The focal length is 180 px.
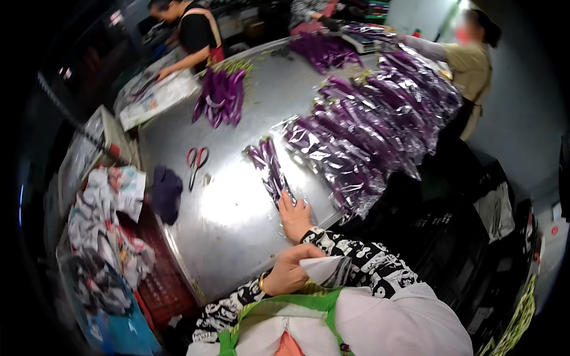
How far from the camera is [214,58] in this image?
0.83 metres

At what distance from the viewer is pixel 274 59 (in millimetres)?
927

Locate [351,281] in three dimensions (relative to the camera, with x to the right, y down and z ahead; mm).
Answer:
(129, 240, 361)

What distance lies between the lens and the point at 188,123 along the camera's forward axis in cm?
73.8

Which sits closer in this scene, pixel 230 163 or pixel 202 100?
pixel 230 163

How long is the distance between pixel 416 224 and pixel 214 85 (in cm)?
130.2

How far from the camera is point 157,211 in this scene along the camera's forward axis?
56.7 cm

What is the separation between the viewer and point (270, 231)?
569 millimetres

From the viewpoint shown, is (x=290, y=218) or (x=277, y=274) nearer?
(x=277, y=274)

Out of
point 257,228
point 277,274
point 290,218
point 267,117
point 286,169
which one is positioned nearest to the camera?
point 277,274

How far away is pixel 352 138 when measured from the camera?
0.61 metres

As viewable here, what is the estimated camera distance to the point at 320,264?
0.767 feet

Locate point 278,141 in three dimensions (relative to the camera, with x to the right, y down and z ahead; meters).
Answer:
(-0.061, -0.132, 0.647)

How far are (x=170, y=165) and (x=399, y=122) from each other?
3.066ft

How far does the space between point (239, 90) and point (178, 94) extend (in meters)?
0.40

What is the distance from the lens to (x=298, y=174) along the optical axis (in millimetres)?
636

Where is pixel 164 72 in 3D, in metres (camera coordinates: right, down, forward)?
(-0.773, -0.624, 0.735)

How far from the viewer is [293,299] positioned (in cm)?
20.5

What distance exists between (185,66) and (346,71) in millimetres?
949

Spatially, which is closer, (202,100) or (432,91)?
(432,91)

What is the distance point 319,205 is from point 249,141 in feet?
1.20

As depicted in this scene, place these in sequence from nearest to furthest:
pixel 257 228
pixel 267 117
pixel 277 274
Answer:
pixel 277 274
pixel 257 228
pixel 267 117

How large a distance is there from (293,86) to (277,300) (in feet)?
2.86
